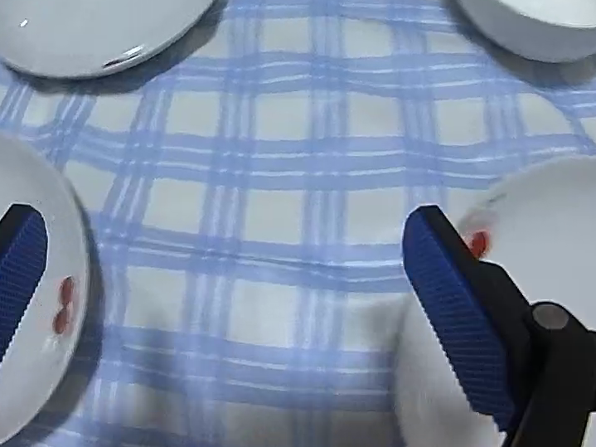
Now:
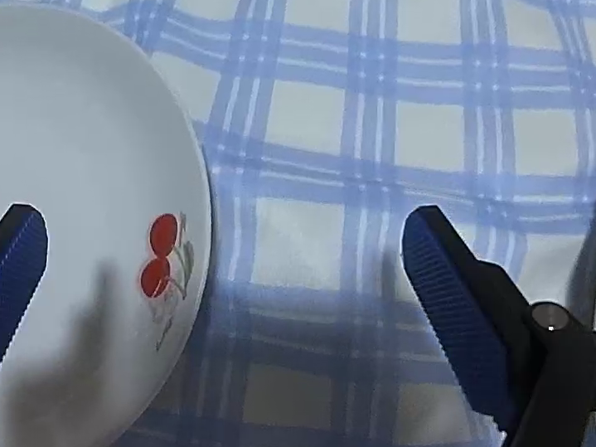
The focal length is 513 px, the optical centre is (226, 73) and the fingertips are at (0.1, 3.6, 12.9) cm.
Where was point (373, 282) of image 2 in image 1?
[210, 327]
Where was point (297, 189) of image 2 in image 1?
[160, 260]
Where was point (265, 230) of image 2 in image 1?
[133, 289]
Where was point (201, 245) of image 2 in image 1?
[81, 301]
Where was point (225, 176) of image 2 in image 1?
[107, 251]
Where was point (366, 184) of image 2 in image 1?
[212, 256]
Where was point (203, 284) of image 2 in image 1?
[81, 324]
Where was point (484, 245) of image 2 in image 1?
[305, 304]
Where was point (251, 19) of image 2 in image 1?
[142, 130]
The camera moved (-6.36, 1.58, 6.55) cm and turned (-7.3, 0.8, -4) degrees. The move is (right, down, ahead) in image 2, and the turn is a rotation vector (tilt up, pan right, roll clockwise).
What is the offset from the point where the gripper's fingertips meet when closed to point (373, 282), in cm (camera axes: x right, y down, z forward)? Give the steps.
Same point in image 1: (210, 327)
Lens distortion: too large to triangulate
Depth ≈ 14.9 cm
Right of the camera ≈ 4.7 cm
Down from the camera ≈ 6.7 cm
From the fingertips = (right, down, depth) - fingertips = (4.7, 6.7, 14.9) - (0.1, 3.6, 12.9) = (4.6, 3.1, 2.0) cm
Is that point where the fingertips would close? no
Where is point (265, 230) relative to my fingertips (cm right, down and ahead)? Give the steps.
Same point in image 1: (133, 289)
Lens distortion: too large to triangulate
Depth ≈ 15.9 cm
Right of the camera ≈ 1.3 cm
Down from the camera ≈ 5.0 cm
From the fingertips = (right, down, depth) - fingertips = (1.3, 5.0, 15.9) - (0.1, 3.6, 12.9) = (1.2, 1.4, 3.0) cm
Is that point where the fingertips would close? no
